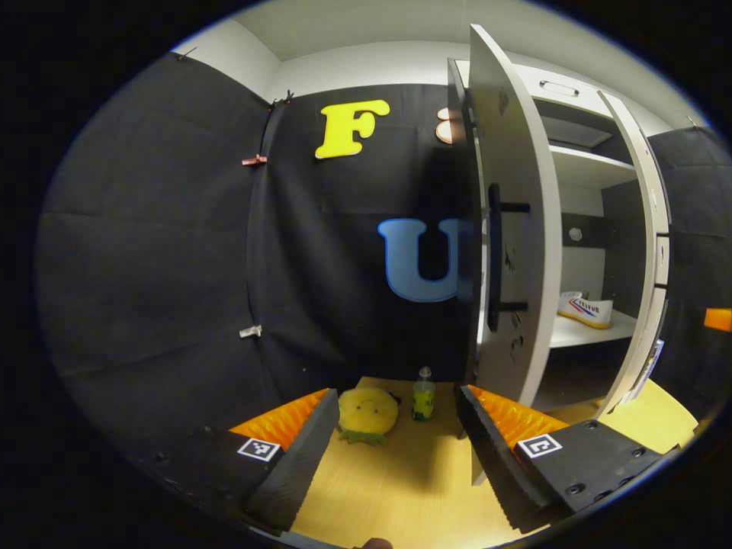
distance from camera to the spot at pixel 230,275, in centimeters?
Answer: 74.5
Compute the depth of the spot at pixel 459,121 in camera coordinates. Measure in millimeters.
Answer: 398
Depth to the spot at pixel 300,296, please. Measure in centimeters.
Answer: 87.2
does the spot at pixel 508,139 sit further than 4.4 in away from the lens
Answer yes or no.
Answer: Yes
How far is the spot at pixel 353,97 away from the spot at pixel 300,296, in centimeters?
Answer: 94.0
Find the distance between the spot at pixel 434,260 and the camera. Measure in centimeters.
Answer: 74.3
